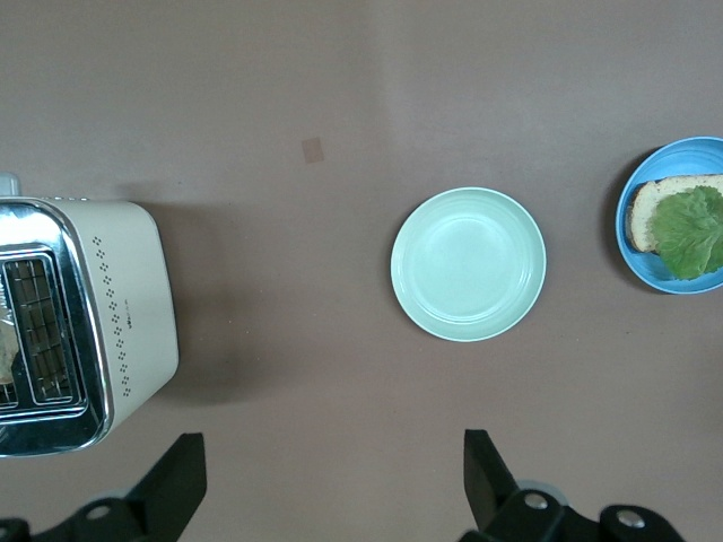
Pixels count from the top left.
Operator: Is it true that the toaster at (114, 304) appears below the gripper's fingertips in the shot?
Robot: No.
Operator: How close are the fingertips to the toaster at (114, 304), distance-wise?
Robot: It measures 0.369 meters.
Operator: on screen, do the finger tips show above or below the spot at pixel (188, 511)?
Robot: The finger tips appear above the spot at pixel (188, 511) in the shot.
